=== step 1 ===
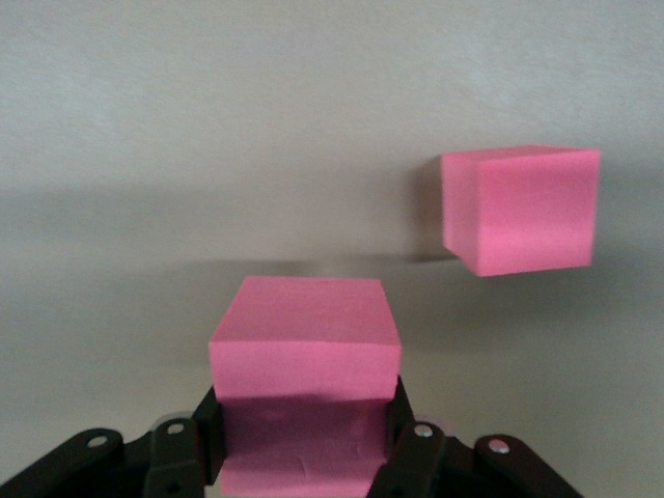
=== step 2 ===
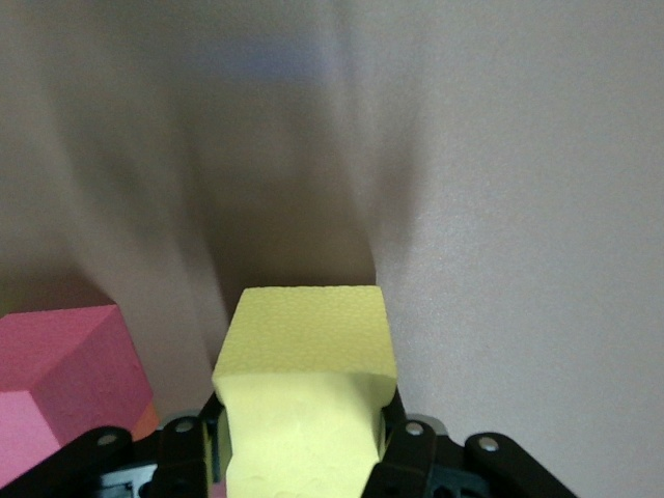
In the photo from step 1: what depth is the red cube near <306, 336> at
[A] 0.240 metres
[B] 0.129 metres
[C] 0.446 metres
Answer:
[B]
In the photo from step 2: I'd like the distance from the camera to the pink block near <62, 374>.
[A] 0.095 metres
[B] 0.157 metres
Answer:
[B]
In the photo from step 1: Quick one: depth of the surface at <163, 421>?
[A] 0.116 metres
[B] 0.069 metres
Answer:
[A]
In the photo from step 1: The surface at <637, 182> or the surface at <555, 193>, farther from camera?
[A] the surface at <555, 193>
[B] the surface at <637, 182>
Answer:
[B]
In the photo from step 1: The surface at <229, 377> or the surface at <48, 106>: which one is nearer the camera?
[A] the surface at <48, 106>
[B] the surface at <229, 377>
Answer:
[B]
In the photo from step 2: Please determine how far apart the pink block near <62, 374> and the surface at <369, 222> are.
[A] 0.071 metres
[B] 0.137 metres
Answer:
[B]
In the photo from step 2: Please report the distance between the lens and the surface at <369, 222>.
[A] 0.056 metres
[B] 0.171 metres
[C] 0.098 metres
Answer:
[B]
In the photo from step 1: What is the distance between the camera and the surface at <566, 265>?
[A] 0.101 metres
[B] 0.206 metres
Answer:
[B]
